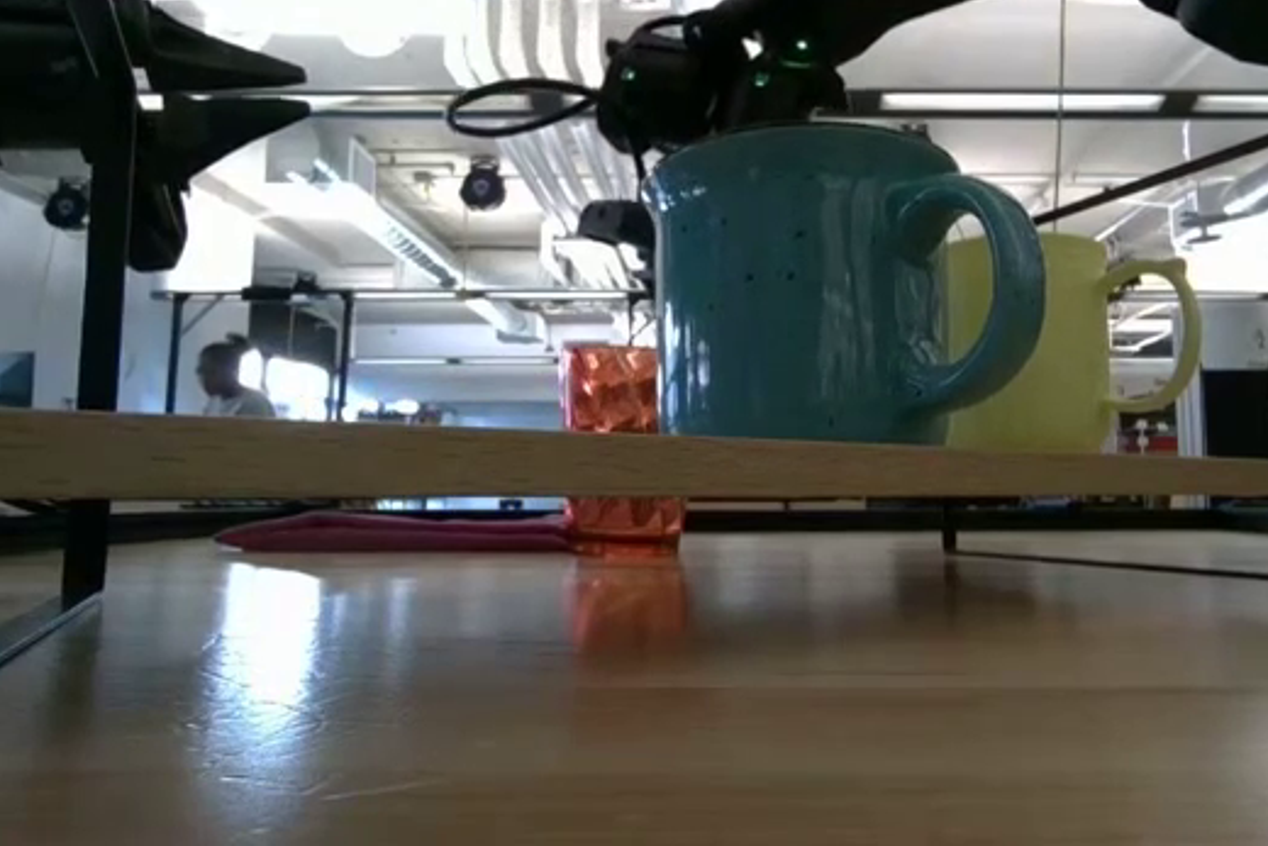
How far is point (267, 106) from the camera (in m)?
0.44
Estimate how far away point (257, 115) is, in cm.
43.2
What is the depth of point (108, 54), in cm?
38.5
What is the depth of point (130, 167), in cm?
41.0
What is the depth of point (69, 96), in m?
0.37
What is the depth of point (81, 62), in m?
0.37
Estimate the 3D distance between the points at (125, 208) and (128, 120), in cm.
4.5
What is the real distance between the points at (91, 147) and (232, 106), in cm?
7.1
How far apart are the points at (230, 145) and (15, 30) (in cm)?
9.2
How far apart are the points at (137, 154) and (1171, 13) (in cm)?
58.4
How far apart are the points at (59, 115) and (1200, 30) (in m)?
0.60
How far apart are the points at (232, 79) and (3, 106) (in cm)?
9.4
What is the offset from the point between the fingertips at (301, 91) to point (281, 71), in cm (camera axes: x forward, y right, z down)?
-1.6, -0.2, -0.4
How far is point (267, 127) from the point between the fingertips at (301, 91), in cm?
2.8
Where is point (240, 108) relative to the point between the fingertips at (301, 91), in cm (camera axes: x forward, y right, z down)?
-0.7, -3.0, 1.2
